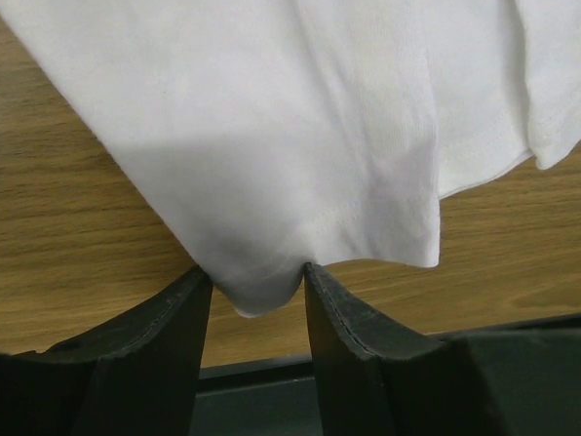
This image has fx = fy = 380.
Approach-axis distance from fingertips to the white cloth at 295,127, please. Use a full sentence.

Depth-wise, along the approach, the white cloth at 295,127 lies in front of the fingers by 0.017 m.

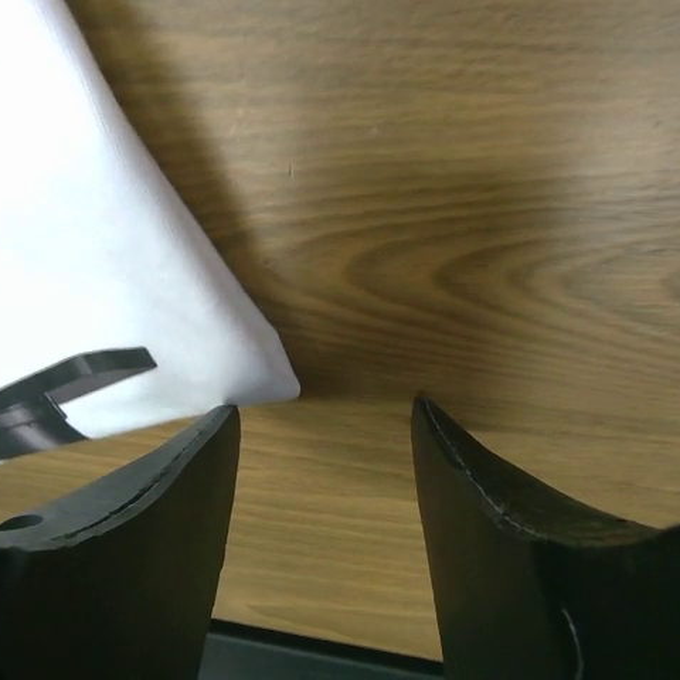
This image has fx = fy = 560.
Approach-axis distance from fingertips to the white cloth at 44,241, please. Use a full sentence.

Depth-wise, along the approach, the white cloth at 44,241 lies in front of the fingers by 0.019 m.

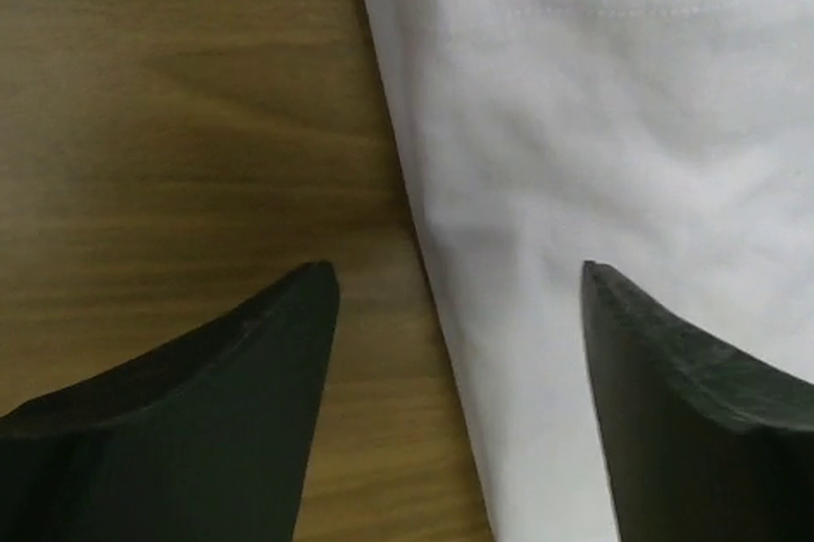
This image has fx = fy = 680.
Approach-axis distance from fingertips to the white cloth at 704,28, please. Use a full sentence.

Depth-wise, along the approach, the white cloth at 704,28 lies in front of the fingers by 0.032 m.

